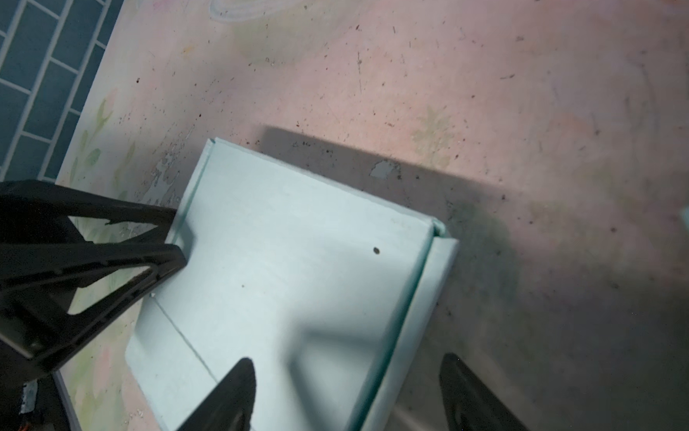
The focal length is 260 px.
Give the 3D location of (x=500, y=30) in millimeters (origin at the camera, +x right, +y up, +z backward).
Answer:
(79, 88, -135)

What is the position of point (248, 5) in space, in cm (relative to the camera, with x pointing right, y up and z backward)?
(-9.3, 18.9, -25.6)

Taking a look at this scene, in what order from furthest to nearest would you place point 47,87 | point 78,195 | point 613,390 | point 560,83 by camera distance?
point 47,87, point 78,195, point 560,83, point 613,390

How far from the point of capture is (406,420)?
0.390ft

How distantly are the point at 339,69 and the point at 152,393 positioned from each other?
215 millimetres

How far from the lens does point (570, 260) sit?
0.103 meters

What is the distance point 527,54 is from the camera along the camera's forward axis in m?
0.126

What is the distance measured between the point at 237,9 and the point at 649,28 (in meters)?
0.303

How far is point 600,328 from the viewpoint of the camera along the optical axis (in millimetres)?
95

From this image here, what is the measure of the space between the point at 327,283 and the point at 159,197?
0.247 meters

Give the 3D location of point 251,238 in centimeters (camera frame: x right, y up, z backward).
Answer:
(-4.7, -1.1, -13.1)

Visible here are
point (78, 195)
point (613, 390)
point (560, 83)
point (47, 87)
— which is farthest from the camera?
point (47, 87)

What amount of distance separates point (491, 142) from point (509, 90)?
0.025 m

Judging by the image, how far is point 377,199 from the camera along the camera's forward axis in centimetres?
10.3

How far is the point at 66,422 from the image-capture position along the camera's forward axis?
0.263 metres

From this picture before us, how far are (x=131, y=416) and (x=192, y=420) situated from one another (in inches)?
9.26

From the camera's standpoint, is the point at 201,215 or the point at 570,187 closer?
the point at 570,187

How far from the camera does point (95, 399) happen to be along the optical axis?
0.825 feet

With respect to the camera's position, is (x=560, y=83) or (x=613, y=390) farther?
(x=560, y=83)

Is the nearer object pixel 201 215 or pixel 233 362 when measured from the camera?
pixel 233 362

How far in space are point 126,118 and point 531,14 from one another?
0.434 meters

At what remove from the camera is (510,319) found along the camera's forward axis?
10.8 cm

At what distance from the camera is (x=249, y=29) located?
24.7cm
